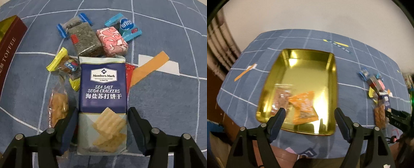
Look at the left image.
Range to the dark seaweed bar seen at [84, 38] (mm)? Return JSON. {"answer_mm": 151}
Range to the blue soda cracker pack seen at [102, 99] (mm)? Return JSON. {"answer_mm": 119}
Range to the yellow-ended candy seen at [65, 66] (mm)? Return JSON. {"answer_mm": 142}
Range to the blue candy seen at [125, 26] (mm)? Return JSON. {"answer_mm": 156}
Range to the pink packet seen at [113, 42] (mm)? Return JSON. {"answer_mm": 146}
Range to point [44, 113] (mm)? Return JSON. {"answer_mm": 146}
